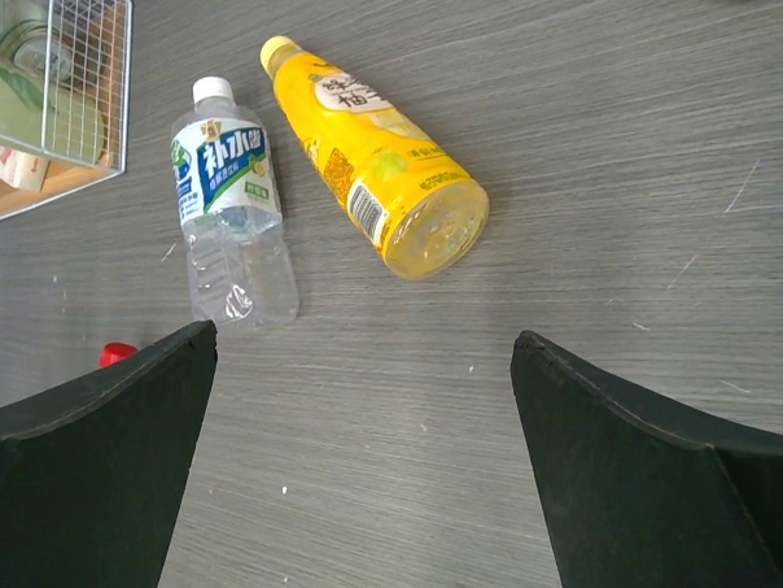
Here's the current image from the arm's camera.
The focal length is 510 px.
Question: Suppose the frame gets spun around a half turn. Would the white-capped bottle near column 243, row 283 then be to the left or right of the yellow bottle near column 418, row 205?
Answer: right

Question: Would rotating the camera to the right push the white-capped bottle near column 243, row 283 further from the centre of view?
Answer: yes

